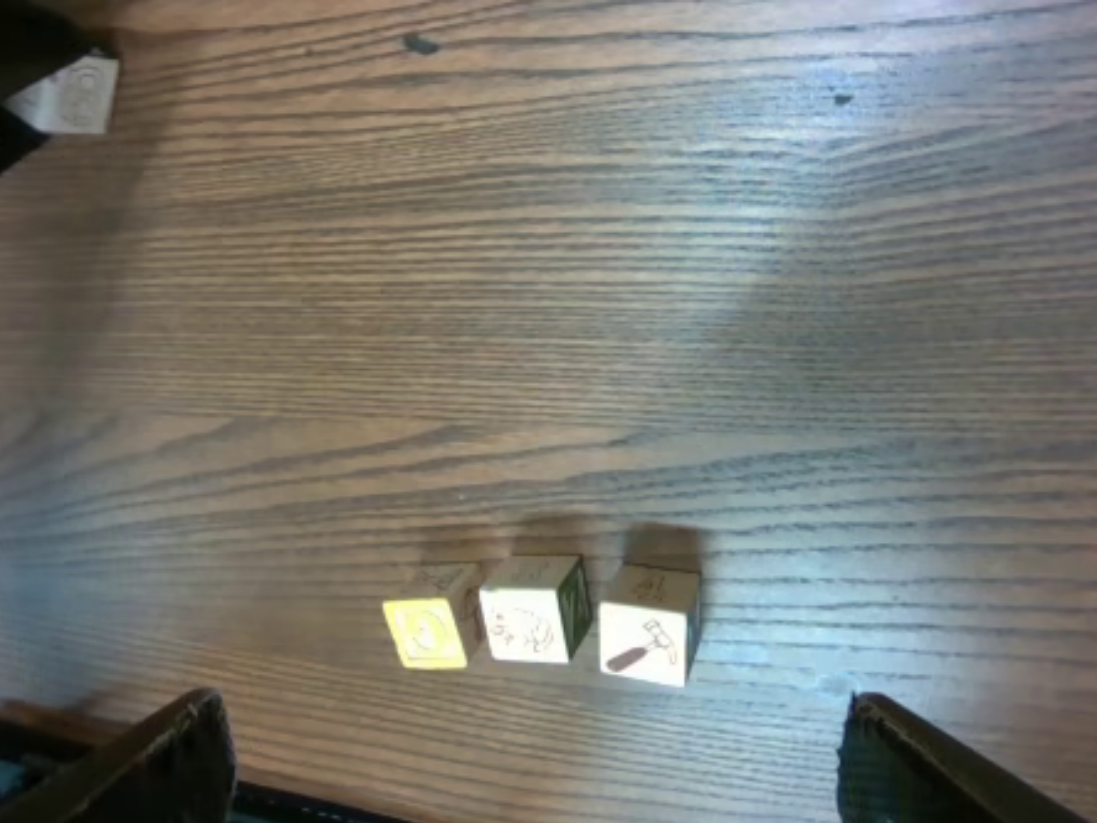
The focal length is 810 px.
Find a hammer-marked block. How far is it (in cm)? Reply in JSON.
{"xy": [651, 601], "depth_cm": 27.4}
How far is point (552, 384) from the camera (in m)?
0.287
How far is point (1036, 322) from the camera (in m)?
0.226
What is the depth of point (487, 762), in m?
0.360
